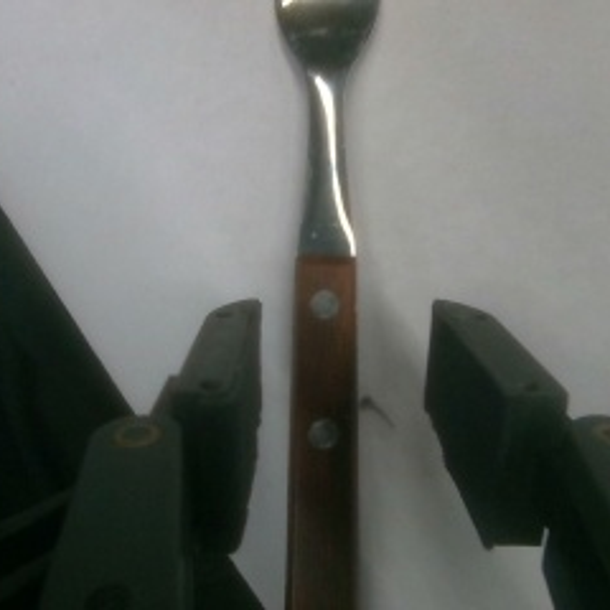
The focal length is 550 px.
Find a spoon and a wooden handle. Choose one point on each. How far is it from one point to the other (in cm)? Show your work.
Spoon: pixel (326, 26), depth ≈ 12.1 cm
Wooden handle: pixel (321, 562), depth ≈ 9.7 cm
Offset across the image ≈ 10.7 cm
Depth offset = 12.1 − 9.7 = 2.4 cm
Straight-line distance = √(offset across the image² + depth offset²) = √(10.7² + 2.4²) = 11.0 cm
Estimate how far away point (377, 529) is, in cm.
12.4
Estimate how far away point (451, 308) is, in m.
0.10
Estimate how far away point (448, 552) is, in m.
0.12
